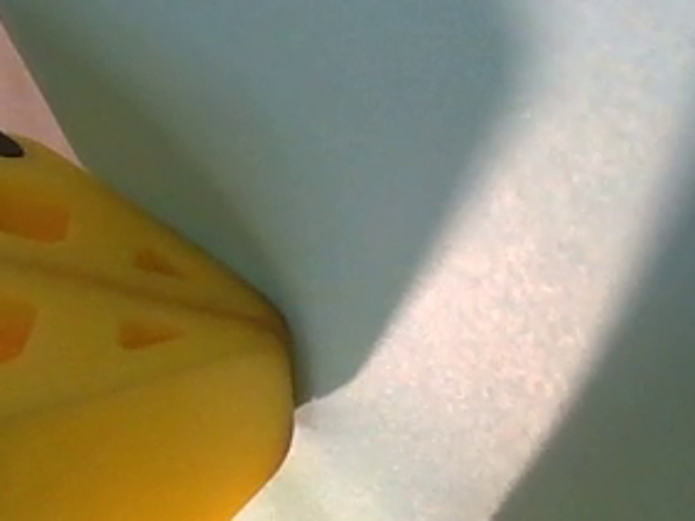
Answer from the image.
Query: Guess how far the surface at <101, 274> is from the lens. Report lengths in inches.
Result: Roughly 3.5 in.
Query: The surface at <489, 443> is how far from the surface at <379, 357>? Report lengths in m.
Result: ~0.013 m
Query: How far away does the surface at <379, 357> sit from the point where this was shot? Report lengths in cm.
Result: Looks like 8.8 cm.
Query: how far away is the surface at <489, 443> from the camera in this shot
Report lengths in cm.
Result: Approximately 8.1 cm.
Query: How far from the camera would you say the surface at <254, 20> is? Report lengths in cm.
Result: It's 8.8 cm away.
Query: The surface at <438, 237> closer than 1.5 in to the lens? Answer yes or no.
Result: No
